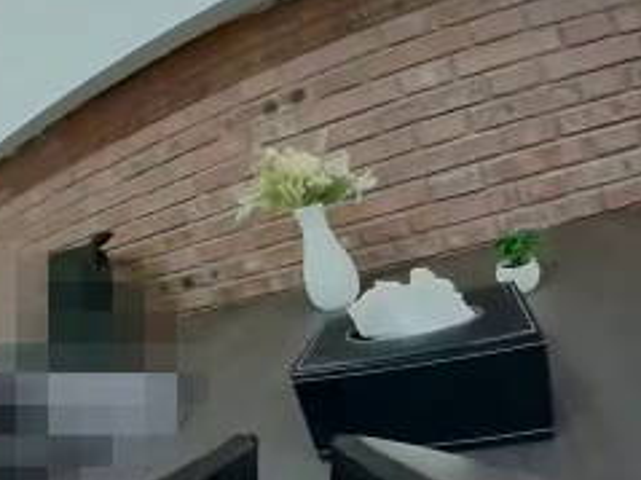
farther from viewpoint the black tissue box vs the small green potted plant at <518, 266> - the small green potted plant
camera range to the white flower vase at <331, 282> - 74.8 centimeters
